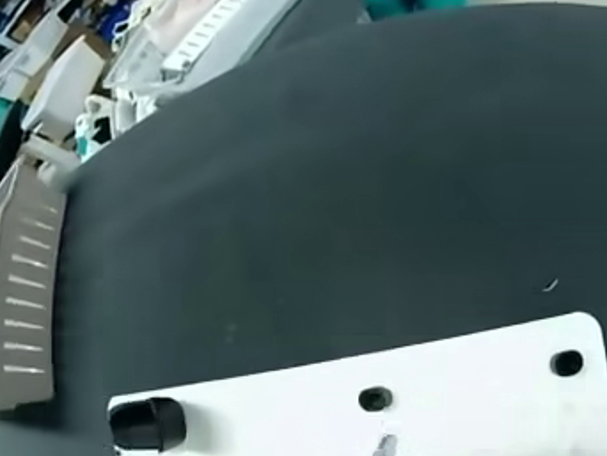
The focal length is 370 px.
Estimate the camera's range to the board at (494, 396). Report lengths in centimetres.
12.3 cm
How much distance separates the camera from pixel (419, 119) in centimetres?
19.3 cm
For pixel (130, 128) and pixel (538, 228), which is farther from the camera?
Pixel (130, 128)
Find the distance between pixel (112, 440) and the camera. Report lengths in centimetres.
22.6 cm
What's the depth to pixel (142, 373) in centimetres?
22.5 cm
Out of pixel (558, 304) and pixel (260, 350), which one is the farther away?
Pixel (260, 350)
